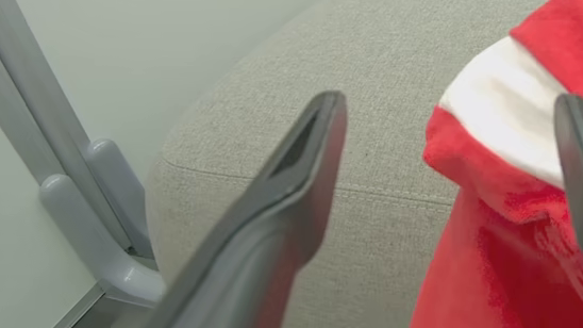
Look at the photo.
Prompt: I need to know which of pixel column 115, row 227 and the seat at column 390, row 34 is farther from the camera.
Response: pixel column 115, row 227

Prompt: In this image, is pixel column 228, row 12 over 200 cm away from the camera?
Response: No.

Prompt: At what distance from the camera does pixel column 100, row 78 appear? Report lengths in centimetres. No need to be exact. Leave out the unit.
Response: 73

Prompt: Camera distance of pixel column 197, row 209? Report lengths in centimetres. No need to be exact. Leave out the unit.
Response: 46

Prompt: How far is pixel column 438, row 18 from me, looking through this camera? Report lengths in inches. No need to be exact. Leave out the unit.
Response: 19

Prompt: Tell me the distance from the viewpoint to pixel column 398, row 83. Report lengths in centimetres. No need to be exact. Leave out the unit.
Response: 41

